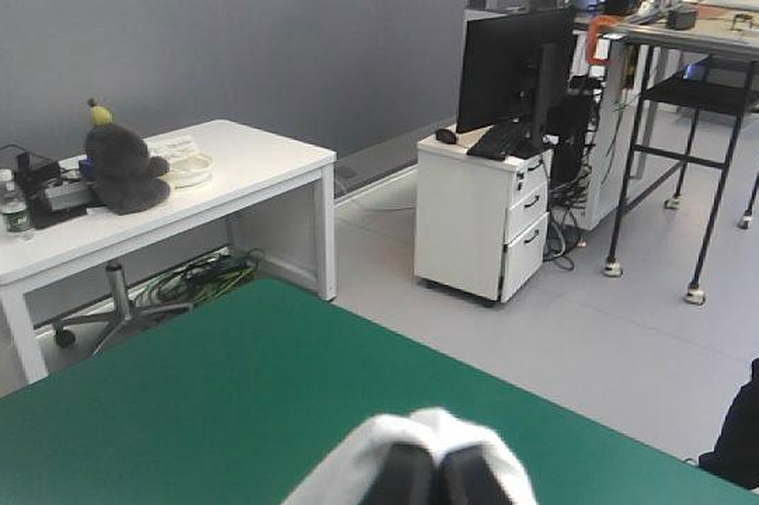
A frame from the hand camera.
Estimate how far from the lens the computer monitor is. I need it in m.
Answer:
Seen from the camera, the computer monitor lies at a depth of 2.52 meters.
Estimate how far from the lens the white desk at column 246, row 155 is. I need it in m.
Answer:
Seen from the camera, the white desk lies at a depth of 2.33 meters.
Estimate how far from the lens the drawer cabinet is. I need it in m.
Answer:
Seen from the camera, the drawer cabinet lies at a depth of 2.50 meters.
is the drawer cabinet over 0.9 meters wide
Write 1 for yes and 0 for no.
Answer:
0
